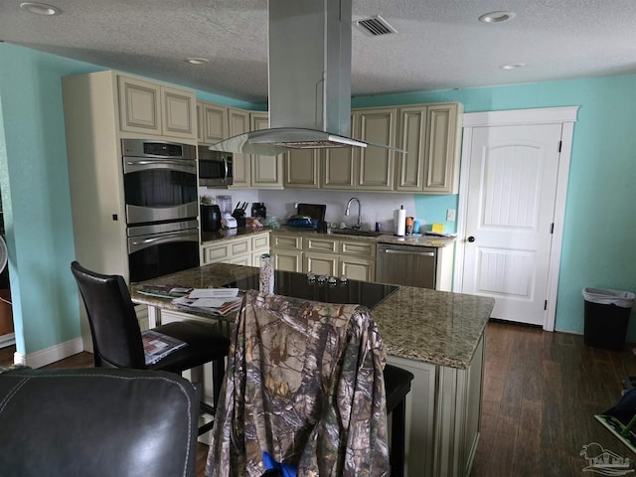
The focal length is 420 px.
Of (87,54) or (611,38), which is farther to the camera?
(87,54)

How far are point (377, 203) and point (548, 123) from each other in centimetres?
185

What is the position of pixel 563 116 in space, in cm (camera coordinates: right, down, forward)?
(227, -112, 383)

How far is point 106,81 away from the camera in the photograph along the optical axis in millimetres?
3000

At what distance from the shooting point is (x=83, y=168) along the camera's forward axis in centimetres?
326

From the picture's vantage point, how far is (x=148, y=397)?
3.30ft

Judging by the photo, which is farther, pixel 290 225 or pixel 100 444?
pixel 290 225

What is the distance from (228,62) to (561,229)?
11.1 feet

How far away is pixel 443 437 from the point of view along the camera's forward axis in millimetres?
1682

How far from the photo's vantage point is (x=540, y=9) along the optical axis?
86.2 inches

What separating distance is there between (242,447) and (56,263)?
2.76 m

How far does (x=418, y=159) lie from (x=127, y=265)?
287 centimetres

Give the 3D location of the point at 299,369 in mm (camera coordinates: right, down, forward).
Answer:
(-54, 387, 1231)

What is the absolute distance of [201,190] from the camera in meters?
4.70

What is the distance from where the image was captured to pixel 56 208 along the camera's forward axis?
3311 mm

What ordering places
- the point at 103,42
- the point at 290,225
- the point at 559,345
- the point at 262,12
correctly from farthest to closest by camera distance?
the point at 290,225, the point at 559,345, the point at 103,42, the point at 262,12

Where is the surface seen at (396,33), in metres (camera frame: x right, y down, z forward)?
(0.48, -1.28, 2.58)

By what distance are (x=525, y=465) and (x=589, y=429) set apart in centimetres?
61

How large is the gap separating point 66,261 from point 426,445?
310 centimetres

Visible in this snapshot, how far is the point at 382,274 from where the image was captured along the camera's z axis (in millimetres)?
4215

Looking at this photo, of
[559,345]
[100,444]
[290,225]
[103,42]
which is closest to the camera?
[100,444]

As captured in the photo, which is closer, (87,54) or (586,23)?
(586,23)

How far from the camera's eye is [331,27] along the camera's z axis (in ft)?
6.08
